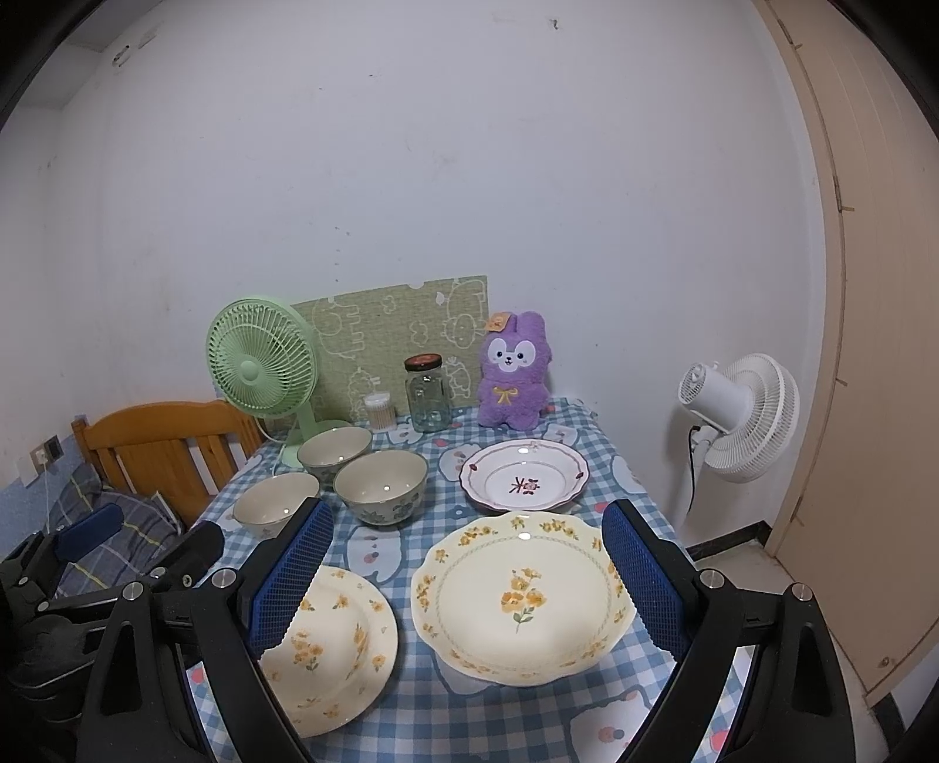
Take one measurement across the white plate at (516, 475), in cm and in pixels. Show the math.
Physical size ≈ 17.7 cm
Edge pixels: (460, 475), (588, 475)
Size in pixels = 588 - 460 = 128 px
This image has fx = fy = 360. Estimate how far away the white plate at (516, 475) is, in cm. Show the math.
Distance = focal length * physical size / size in pixels = 360 * 17.7 / 128 = 49.8 cm
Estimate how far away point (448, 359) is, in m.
0.75
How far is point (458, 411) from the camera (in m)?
0.78
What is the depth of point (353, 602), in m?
0.30
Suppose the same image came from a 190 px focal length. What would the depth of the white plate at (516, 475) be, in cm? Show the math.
Distance = focal length * physical size / size in pixels = 190 * 17.7 / 128 = 26.3 cm
